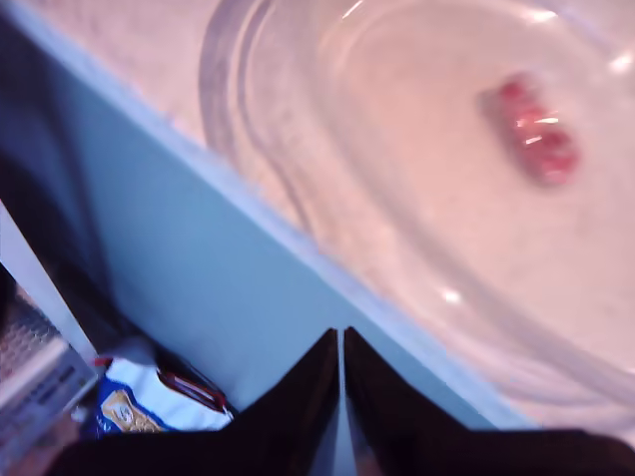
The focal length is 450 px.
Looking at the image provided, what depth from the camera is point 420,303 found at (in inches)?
7.07

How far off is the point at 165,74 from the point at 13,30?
0.068 metres

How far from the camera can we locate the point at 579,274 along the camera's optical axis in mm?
211

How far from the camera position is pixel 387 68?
0.244 metres

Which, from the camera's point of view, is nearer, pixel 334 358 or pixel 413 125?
pixel 334 358

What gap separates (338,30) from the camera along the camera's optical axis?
0.247 meters

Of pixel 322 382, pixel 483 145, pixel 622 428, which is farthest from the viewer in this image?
pixel 483 145

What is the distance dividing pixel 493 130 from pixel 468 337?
0.123 m

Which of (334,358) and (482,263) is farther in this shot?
(482,263)

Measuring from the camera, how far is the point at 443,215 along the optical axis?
0.672 ft

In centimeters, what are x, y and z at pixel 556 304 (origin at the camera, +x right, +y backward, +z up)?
(10.6, -19.8, -3.0)

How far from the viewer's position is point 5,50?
21.4 centimetres

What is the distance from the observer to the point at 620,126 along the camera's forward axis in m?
0.280

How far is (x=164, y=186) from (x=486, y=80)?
0.189m

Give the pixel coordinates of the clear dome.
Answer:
(448, 199)

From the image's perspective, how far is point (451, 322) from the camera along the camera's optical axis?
179 mm

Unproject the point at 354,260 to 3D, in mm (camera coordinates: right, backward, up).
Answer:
(15, -181, -9)

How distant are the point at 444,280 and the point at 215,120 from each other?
0.390 ft
